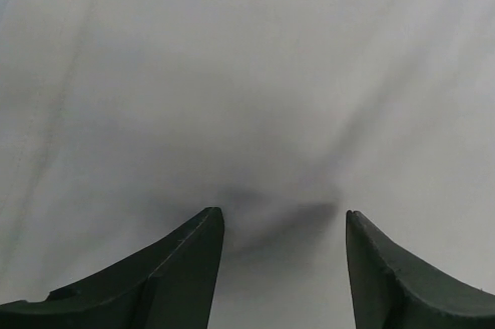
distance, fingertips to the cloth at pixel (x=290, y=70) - 6 cm
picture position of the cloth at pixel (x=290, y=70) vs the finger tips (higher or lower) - higher
